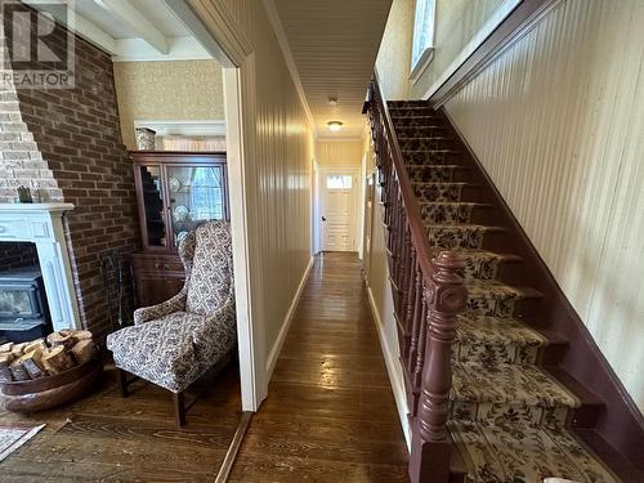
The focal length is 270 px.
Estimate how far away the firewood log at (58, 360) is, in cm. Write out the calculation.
Edges: (43, 365), (69, 353)
Actual size ≈ 19.6 cm
Size in pixels = sqrt((69 - 43)^2 + (365 - 353)^2) = 29 px
Distance from the camera = focal length * actual size / size in pixels = 270 * 19.6 / 29 = 182.5 cm
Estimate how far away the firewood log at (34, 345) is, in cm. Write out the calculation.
Edges: (23, 350), (46, 345)
Actual size ≈ 16.3 cm
Size in pixels = sqrt((46 - 23)^2 + (350 - 345)^2) = 24 px
Distance from the camera = focal length * actual size / size in pixels = 270 * 16.3 / 24 = 183.4 cm
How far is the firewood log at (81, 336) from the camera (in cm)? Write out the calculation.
Edges: (72, 335), (92, 335)
Actual size ≈ 14.9 cm
Size in pixels = 92 - 72 = 20 px
Distance from the camera = focal length * actual size / size in pixels = 270 * 14.9 / 20 = 201.2 cm
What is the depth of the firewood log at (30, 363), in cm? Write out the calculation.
Edges: (31, 350), (36, 378)
Actual size ≈ 17.8 cm
Size in pixels = sqrt((36 - 31)^2 + (378 - 350)^2) = 28 px
Distance from the camera = focal length * actual size / size in pixels = 270 * 17.8 / 28 = 171.6 cm
